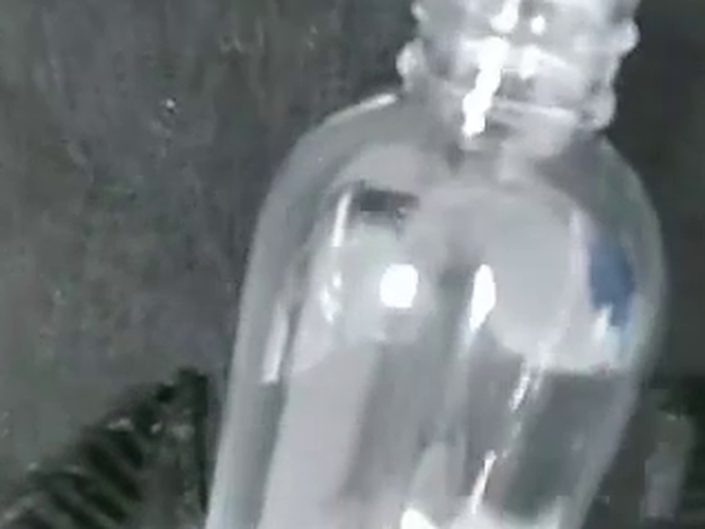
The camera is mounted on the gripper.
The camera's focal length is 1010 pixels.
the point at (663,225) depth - 12.5 centimeters.
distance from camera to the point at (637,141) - 12.0 centimeters.
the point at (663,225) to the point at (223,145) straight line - 5.4 centimeters.
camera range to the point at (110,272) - 13.1 centimeters.
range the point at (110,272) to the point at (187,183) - 1.7 centimeters.
